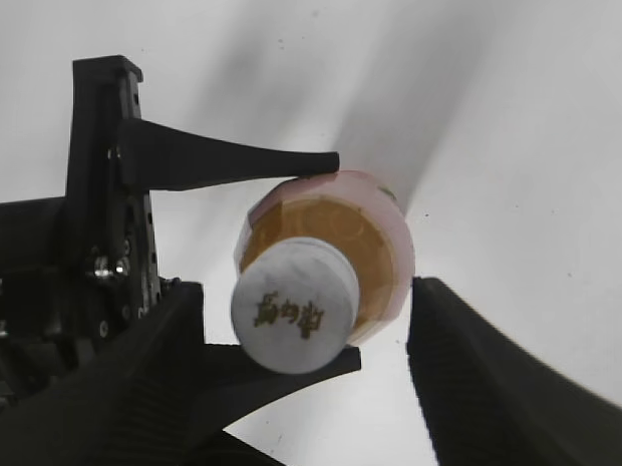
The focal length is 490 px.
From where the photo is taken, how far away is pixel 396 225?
168 millimetres

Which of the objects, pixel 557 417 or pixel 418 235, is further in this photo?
pixel 418 235

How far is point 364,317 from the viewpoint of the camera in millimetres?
152

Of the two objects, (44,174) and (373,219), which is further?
(44,174)

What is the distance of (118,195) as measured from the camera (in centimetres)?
17.0

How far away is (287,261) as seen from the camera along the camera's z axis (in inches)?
4.59

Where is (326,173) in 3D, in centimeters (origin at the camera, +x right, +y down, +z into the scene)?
(0.6, -2.1, 17.5)

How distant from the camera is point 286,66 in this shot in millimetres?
325

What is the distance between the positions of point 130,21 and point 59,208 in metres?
0.229

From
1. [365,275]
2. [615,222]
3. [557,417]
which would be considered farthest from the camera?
[615,222]

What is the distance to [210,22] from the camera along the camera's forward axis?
329 mm

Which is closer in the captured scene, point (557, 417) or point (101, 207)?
point (557, 417)

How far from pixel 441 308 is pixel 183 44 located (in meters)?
0.298

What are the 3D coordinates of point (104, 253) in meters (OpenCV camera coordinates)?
(-0.066, 0.006, 0.160)

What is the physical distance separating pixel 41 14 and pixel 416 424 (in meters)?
0.390

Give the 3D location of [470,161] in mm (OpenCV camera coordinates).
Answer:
(102, -46, 313)

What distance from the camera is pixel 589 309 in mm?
314

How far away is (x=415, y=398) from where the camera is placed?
0.342m

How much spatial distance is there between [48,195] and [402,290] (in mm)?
309

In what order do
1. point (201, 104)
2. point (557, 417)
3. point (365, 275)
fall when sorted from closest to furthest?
point (557, 417), point (365, 275), point (201, 104)

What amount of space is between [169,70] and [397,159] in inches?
6.67

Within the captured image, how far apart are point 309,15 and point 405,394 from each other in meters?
0.262

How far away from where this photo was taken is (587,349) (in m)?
0.318
